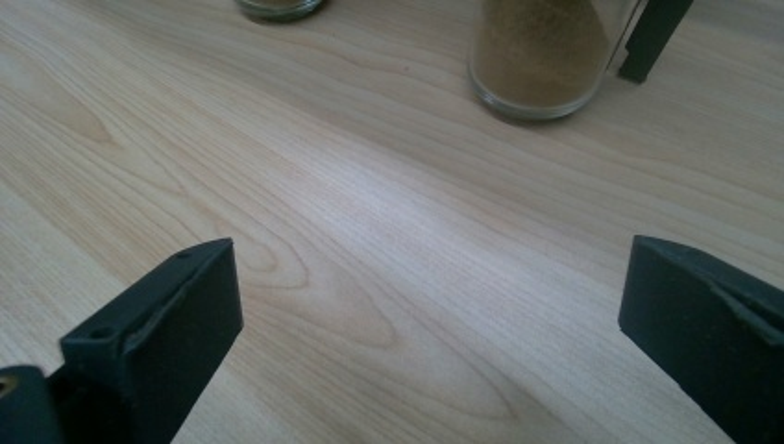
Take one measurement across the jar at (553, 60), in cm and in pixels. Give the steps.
True span ≈ 7.0 cm
Edge pixels: (470, 60), (609, 60)
Span in the image = 609 - 470 = 139 px
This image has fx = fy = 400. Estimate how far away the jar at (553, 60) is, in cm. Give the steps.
Depth = focal length × true span / span in the image = 400 × 7.0 / 139 = 20.1 cm
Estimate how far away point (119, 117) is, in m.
0.232
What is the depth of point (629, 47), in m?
0.228
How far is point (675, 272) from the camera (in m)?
0.077
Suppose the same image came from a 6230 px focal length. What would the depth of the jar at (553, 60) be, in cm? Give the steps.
Depth = focal length × true span / span in the image = 6230 × 7.0 / 139 = 313.7 cm
